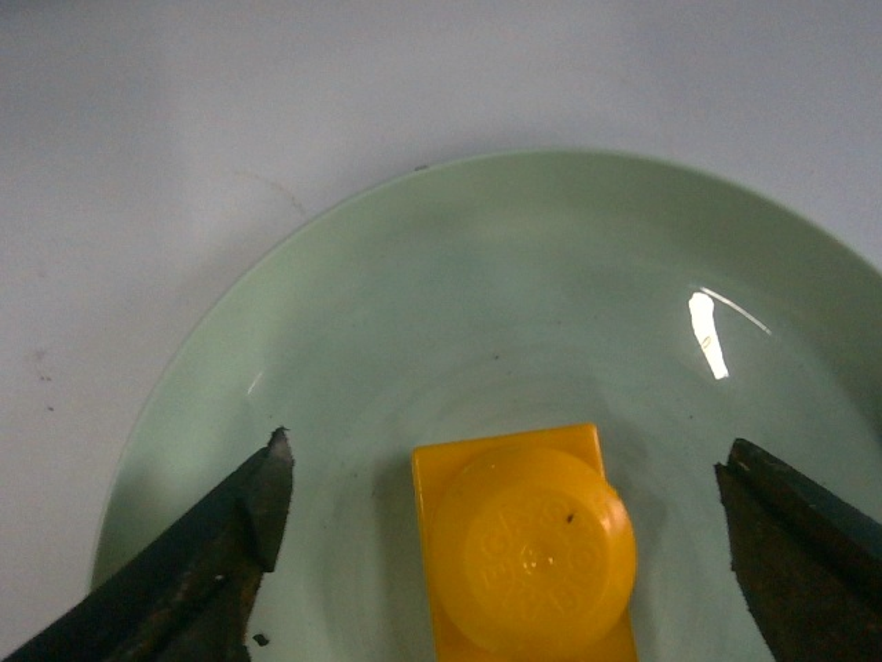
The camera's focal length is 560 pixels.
Q1. Gripper pointing at the pale green round plate near (x=551, y=305) with under 4.1 centimetres of offset from its axis? Reply YES or NO.
A1. YES

Q2. Sideways distance, fingertips to the orange-yellow plastic studded brick near (x=527, y=550), in cm? Just the number. Count right as positive.
A2. +0.2

Q3. How far forward, along the gripper's axis, is the pale green round plate near (x=551, y=305) from the tips of the jaws, in cm? Just the number.
A3. 4.2

